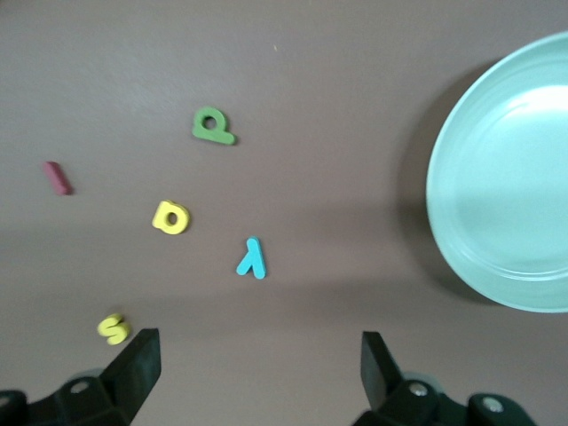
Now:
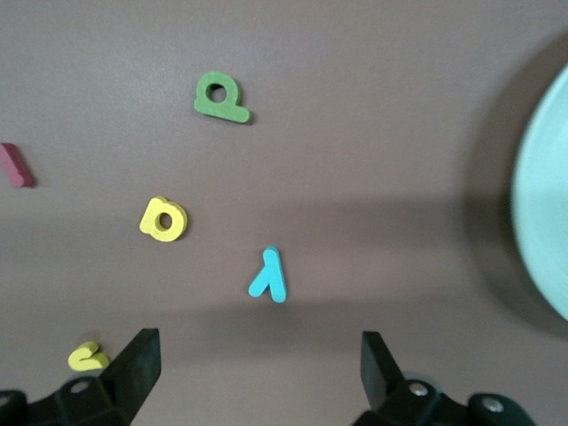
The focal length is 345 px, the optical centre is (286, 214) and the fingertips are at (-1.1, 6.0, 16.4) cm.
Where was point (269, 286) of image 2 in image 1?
[252, 266]
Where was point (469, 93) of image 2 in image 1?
[396, 120]
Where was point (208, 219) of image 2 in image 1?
[204, 217]
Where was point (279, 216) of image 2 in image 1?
[258, 213]
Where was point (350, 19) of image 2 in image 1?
[307, 65]
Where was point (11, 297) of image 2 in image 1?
[54, 280]
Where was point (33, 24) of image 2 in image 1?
[71, 74]
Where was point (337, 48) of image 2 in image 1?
[298, 87]
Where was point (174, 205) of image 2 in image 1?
[179, 206]
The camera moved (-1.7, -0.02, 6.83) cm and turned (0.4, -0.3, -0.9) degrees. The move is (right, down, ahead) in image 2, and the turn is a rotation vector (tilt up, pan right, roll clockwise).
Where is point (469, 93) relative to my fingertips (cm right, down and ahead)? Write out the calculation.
Same point in image 1: (396, 120)
Lens distortion: small
Corrected for the turn = (396, 120) rotated by (-0.4, 0.3, 0.9) degrees = (399, 124)
Parallax in x = 399 - 469 = -70 px
Pixels from centre = 399 - 286 = 113 px
Depth = (focal length * move right - pixels from centre * move ahead) / parallax = (345 * (-1.7) - 113 * 6.83) / (-70) = (-586.5 - 771.79) / (-70) = -1358.29 / (-70) = 19.4 cm
Right of the camera = (x - centre x) * depth / focal length = (469 - 286) * 19.4 / 345 = 10.3 cm
Down from the camera = (y - centre y) * depth / focal length = (93 - 214) * 19.4 / 345 = -6.8 cm
From the fingertips = (right, down, depth) - fingertips = (10.3, -6.8, 19.4) - (-1.1, 6.0, 16.4) = (11.4, -12.8, 3.0) cm
If I closed now, would that point be between the fingertips? no
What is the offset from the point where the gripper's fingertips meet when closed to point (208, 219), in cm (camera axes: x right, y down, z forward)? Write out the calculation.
Same point in image 1: (204, 217)
Lens distortion: small
Corrected for the turn = (204, 217) rotated by (-0.4, 0.3, 0.9) degrees = (206, 218)
Parallax in x = 206 - 208 = -2 px, too small to triangulate
Depth by eye: about 21.5 cm
Right of the camera = (x - centre x) * depth / focal length = (208 - 286) * 21.5 / 345 = -4.9 cm
Down from the camera = (y - centre y) * depth / focal length = (219 - 214) * 21.5 / 345 = 0.3 cm
From the fingertips = (right, down, depth) - fingertips = (-4.9, 0.3, 21.5) - (-1.1, 6.0, 16.4) = (-3.8, -5.7, 5.1) cm
If I closed now, would that point be between the fingertips? no
